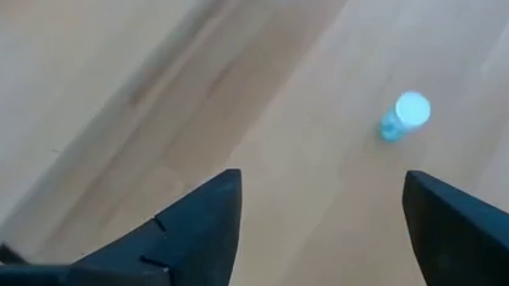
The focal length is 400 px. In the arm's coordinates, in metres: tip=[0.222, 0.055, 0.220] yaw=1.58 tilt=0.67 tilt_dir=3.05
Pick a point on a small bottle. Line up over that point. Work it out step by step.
Small bottle: at (408, 115)
Spot straight below the gripper: (277, 236)
Gap right in the image ≈ 0.094 m
Gap up in the image ≈ 0.084 m
Image right, in the arm's axes = (cos(yaw), sin(yaw)) = (cos(1.58), sin(1.58)) = (-0.009, 1.000)
Image up, in the arm's axes = (-sin(yaw), cos(yaw)) = (-1.000, -0.009)
Move = gap right * image right + gap up * image up = 0.094 * (-0.009, 1.000) + 0.084 * (-1.000, -0.009) = (-0.085, 0.093) m
Goal = tip + move = (0.222, 0.055) + (-0.085, 0.093) = (0.137, 0.148) m
Distance to move = sqrt((-0.085)^2 + 0.093^2) = 0.126 m
Lined up already (within 0.02 m)? 0.126 >= 0.02, so no
